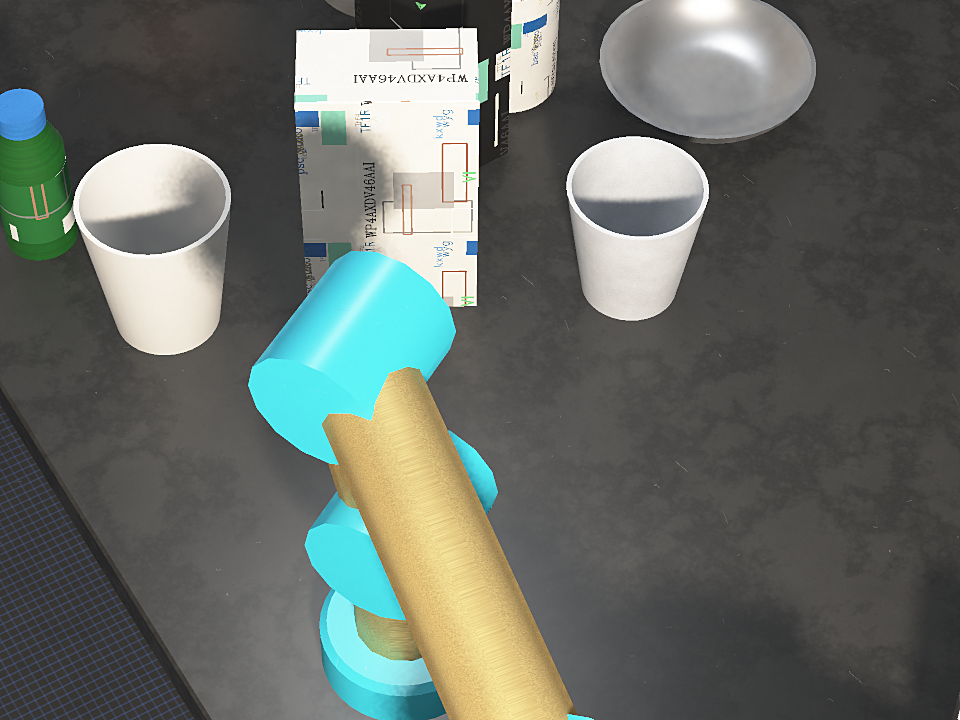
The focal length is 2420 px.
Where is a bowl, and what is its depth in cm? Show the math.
Pixel: (707, 67)
Edges: (602, 72), (815, 72)
Size in the image = 815 - 602 = 213 px
True size ≈ 13.7 cm
Distance = focal length × true size / size in the image = 2420 × 13.7 / 213 = 155.7 cm
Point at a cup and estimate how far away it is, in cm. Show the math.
Pixel: (158, 220)
Edges: (152, 144), (152, 353)
Size in the image = 353 - 144 = 209 px
True size ≈ 12.5 cm
Distance = focal length × true size / size in the image = 2420 × 12.5 / 209 = 144.7 cm
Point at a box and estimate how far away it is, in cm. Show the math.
Pixel: (390, 151)
Edges: (299, 167), (478, 167)
Size in the image = 478 - 299 = 179 px
True size ≈ 10.1 cm
Distance = focal length × true size / size in the image = 2420 × 10.1 / 179 = 136.5 cm
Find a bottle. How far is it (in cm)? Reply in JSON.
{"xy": [33, 180], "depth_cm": 143.9}
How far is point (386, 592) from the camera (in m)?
1.20
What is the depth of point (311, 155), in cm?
136.7
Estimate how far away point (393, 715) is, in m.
1.28
